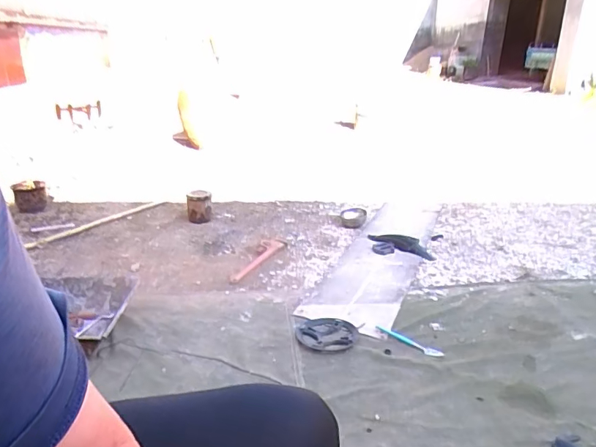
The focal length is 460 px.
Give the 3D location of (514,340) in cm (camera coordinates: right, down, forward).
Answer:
(60.2, 32.5, 129.1)

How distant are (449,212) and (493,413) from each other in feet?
4.17

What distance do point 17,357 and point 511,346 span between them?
131.2cm

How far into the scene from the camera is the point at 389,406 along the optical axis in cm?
106.5

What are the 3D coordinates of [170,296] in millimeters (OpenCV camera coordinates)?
(-429, 244, 1556)

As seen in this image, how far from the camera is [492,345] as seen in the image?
1279 millimetres

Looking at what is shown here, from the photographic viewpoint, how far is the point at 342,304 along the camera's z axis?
146.6 centimetres

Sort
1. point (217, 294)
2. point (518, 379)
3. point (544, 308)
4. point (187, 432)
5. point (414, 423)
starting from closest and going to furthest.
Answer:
1. point (187, 432)
2. point (414, 423)
3. point (518, 379)
4. point (544, 308)
5. point (217, 294)

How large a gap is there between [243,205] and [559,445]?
1841 mm

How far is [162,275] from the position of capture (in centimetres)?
173.4

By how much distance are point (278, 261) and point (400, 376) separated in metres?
0.77

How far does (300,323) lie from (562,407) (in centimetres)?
69.1

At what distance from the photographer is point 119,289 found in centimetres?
137.4

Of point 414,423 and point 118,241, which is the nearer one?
point 414,423

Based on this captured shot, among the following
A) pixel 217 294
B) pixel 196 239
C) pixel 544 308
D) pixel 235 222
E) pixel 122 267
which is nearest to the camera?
pixel 544 308

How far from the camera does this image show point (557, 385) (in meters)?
1.12

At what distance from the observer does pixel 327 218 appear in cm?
223.4

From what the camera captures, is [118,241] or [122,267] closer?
[122,267]

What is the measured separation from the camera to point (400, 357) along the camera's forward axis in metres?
1.23

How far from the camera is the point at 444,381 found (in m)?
1.13

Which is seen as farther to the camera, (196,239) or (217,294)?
(196,239)

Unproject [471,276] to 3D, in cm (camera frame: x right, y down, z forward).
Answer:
(61.4, 18.7, 163.8)

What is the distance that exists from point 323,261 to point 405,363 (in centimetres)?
65.1
